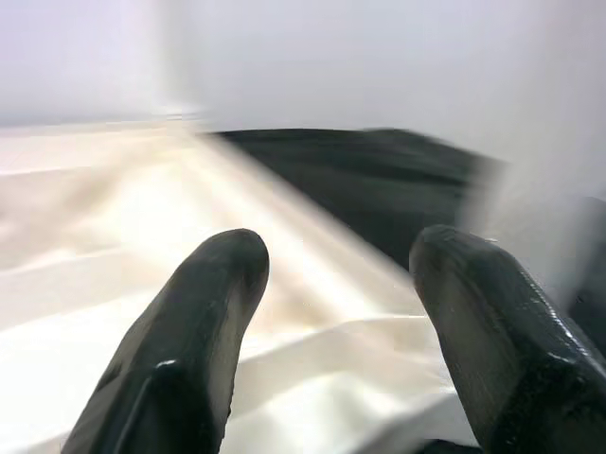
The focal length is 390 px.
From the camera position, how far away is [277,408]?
0.505ft

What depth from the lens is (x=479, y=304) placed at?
6.7 cm

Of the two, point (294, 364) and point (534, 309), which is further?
point (294, 364)

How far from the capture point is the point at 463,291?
7.2 cm

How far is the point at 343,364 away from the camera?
0.168 meters

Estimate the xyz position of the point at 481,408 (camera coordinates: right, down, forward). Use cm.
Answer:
(3.1, 3.2, 6.6)

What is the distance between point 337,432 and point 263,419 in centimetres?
2.9

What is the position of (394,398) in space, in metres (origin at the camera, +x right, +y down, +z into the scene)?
(0.036, 0.071, 0.156)

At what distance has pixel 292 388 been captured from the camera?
0.522 ft

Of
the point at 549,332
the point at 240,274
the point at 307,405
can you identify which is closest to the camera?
the point at 549,332

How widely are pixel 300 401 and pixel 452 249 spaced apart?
106mm

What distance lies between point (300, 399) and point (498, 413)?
0.108m

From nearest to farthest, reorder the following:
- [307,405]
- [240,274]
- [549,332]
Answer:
[549,332], [240,274], [307,405]

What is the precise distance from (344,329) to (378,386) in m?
0.027

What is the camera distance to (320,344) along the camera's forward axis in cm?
16.7

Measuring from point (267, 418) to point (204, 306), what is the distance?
107 mm

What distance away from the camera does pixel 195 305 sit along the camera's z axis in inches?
2.48

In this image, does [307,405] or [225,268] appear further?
[307,405]

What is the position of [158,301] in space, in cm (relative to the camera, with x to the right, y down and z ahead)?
(-2.5, 1.3, 6.5)

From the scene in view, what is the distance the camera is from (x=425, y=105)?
0.719m

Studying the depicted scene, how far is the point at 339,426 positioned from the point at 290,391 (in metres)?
0.025

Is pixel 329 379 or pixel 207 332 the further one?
pixel 329 379

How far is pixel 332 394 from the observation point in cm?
15.8
